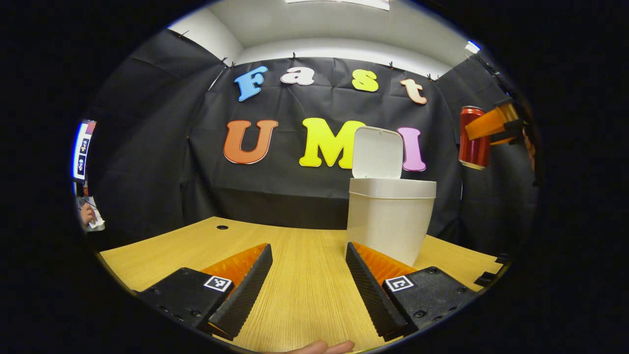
What's the 3D distance the spot at (269,85) to the spot at (317,264)?
=> 41.0 in
Find the distance between the spot at (330,219) and the spot at (367,209).
=> 17.5 in
Depth estimate for the spot at (245,172), please.
=> 28.1 in
Is the distance from the camera to the spot at (317,264) smaller than the distance from the camera to the spot at (269,85)?
=> yes
Depth to the spot at (367,209), please.
=> 11.7 in
